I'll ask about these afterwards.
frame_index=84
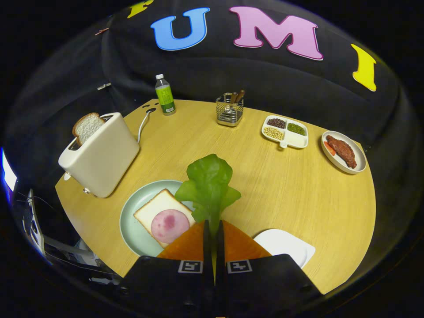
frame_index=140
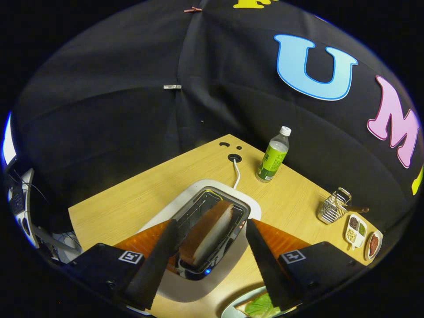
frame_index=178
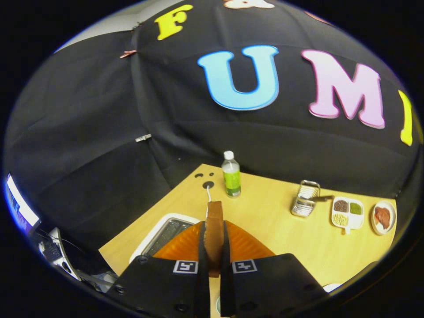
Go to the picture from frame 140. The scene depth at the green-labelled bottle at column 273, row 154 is sixteen inches.
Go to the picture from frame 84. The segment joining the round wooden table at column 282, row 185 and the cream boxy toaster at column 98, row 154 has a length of eighteen inches.
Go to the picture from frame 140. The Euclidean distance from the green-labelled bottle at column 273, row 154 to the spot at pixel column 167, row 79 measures twenty-six inches.
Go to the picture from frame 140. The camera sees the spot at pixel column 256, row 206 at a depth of eight inches.
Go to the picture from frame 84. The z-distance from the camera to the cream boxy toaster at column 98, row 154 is eleven inches.
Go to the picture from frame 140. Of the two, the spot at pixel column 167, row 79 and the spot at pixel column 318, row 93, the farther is the spot at pixel column 167, row 79.
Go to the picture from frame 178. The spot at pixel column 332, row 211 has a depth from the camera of fourteen inches.
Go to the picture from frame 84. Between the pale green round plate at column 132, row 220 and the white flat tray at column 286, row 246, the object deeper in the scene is the pale green round plate.
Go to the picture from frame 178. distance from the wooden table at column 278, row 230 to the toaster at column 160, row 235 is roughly fourteen inches
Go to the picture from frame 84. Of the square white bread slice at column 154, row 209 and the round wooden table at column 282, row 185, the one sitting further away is the round wooden table.
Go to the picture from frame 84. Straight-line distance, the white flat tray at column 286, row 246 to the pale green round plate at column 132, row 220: thirteen inches.
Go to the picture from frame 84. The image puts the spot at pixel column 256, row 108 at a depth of twenty-four inches.
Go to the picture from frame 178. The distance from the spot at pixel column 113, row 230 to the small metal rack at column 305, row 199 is forty inches.
